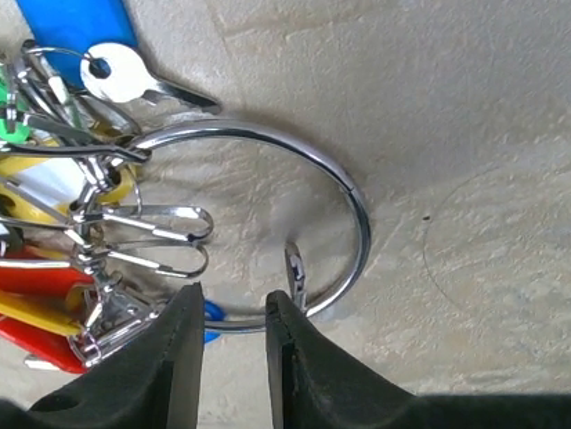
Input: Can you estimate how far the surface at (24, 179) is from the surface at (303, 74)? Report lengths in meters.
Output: 0.081 meters.
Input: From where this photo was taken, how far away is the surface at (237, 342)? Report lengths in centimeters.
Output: 19.8 centimeters.
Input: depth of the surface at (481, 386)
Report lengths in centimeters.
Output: 20.6 centimeters.
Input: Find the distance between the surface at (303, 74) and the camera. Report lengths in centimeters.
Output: 12.5 centimeters.
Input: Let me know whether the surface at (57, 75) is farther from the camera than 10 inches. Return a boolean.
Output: False
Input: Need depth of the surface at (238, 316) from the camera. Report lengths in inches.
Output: 7.4 inches.
